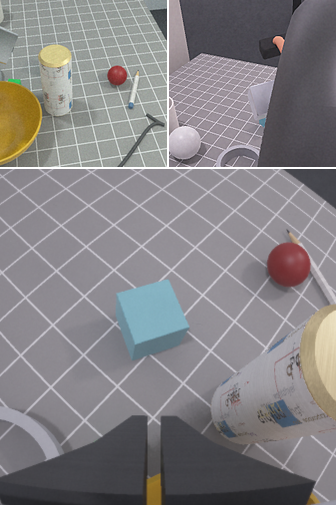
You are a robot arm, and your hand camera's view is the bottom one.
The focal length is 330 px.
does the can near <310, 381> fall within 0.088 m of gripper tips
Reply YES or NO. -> YES
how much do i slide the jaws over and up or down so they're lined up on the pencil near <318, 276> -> 0.16 m right and 0.01 m up should do it.
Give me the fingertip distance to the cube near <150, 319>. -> I'd put it at 0.11 m.
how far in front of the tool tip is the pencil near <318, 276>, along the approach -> Around 0.19 m to go.
